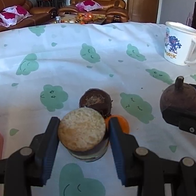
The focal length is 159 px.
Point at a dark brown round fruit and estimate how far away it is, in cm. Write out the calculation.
Pixel: (96, 101)
Opposite edges: (83, 95), (111, 107)
Size in pixels = √((111 - 83)² + (107 - 95)²) = 30 px
Physical size ≈ 4.1 cm
Distance from the camera = focal length · physical size / size in pixels = 159 · 4.1 / 30 = 21.7 cm
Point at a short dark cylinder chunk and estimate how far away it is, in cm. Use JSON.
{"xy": [82, 133], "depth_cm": 10.2}
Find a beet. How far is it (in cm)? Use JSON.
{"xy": [181, 99], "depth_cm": 13.5}
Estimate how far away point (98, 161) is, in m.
0.155
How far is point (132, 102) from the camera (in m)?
0.234
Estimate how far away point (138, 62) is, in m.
0.352
